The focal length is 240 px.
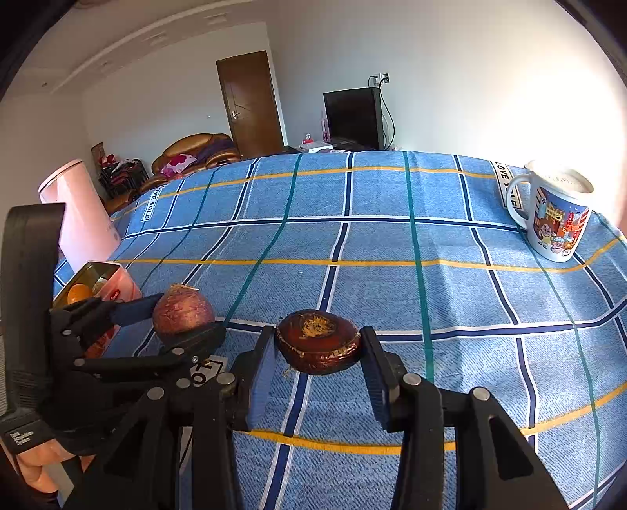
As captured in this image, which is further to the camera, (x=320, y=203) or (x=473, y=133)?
(x=473, y=133)

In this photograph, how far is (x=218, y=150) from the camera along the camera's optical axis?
295.6 cm

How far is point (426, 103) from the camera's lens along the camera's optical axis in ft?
3.249

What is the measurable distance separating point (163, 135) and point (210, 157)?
126.9cm

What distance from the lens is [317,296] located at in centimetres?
19.7

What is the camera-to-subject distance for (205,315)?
0.157 meters

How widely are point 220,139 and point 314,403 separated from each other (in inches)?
153.01

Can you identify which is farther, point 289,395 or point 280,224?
point 280,224

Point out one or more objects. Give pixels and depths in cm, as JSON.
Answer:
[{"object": "flatter dark brown fruit", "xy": [318, 340], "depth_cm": 10.4}]

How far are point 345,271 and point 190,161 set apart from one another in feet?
11.519

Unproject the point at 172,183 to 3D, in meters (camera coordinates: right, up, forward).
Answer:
(-0.286, 0.173, 0.394)

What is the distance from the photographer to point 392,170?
11.29 inches

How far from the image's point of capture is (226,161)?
2.860m

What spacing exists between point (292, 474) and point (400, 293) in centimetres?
15.0

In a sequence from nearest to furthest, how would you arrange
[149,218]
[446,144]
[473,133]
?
[149,218] → [473,133] → [446,144]

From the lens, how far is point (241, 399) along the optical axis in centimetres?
6.5

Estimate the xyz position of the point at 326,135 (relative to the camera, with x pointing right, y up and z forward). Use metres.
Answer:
(0.098, 1.309, 2.076)

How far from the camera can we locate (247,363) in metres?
0.083
